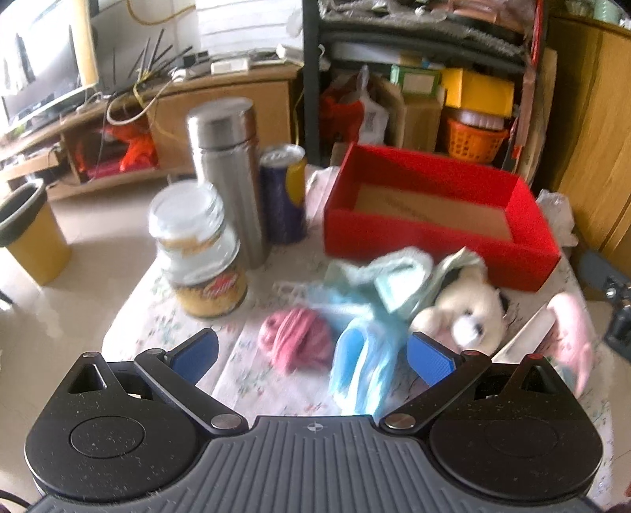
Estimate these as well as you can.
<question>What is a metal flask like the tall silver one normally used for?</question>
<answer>Keeping drinks hot or cold</answer>
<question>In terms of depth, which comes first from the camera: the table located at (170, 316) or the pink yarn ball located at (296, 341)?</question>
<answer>The pink yarn ball</answer>
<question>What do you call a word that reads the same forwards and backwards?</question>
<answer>A palindrome</answer>
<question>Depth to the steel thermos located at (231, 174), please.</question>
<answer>249 mm</answer>
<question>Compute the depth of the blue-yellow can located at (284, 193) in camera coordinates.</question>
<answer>307 mm</answer>
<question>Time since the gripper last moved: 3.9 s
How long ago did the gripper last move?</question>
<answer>The gripper last moved 3.9 s ago.</answer>
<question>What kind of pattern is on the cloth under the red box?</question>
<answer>The cloth is pale with a small floral print.</answer>
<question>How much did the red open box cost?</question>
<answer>The photo can't show its price.</answer>
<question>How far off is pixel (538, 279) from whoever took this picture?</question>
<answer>282 mm</answer>
